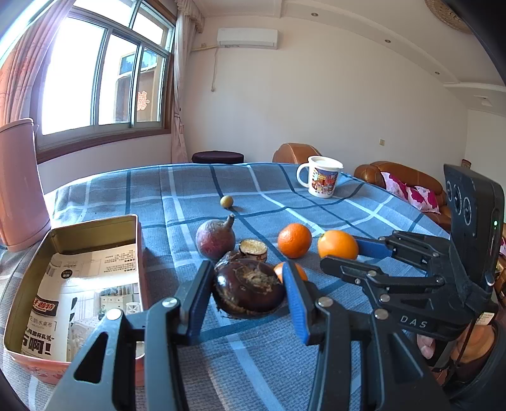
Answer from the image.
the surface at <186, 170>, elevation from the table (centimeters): 4.9
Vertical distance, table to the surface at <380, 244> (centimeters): 7.4
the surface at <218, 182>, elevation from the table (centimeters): 2.3
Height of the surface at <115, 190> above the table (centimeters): 3.0
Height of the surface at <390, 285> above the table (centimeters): 7.5
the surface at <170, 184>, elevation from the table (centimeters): 2.7
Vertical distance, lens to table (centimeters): 15.5
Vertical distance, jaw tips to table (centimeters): 6.7
